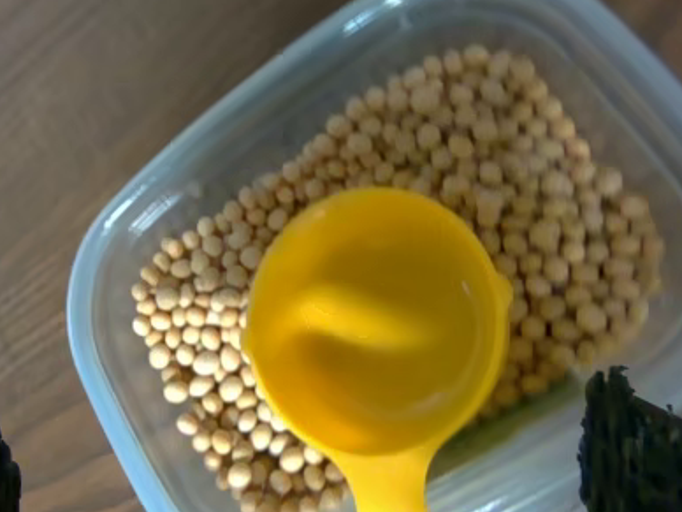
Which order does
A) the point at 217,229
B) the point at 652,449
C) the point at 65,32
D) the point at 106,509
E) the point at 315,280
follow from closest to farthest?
1. the point at 652,449
2. the point at 315,280
3. the point at 217,229
4. the point at 106,509
5. the point at 65,32

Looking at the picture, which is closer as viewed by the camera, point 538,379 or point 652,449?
point 652,449

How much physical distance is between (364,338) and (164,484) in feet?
0.217

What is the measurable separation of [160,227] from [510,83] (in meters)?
0.105

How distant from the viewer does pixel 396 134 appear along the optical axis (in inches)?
6.41

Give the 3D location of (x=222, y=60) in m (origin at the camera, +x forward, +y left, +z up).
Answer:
(0.230, 0.049, 0.080)

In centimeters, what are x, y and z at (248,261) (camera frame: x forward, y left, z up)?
(17.0, 2.8, -0.2)

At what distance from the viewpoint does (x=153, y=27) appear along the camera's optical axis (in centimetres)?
23.9

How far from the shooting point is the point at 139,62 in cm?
24.0

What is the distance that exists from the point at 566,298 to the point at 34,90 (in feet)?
0.789

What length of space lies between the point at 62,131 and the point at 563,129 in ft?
0.678

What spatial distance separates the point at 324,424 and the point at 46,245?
0.565 ft

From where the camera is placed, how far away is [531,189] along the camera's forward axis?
154mm

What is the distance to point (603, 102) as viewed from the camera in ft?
0.458

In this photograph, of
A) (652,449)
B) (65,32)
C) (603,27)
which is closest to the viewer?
(652,449)

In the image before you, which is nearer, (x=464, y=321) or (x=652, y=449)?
(x=652, y=449)

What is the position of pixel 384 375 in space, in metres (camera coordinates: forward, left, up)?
(0.145, -0.010, -0.030)

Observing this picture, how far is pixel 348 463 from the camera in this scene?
130mm

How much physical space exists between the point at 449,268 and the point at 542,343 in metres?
0.035

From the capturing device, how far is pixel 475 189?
15.7cm

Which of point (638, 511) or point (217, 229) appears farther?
point (217, 229)

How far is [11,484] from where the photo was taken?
0.294ft

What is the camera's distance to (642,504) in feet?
0.280
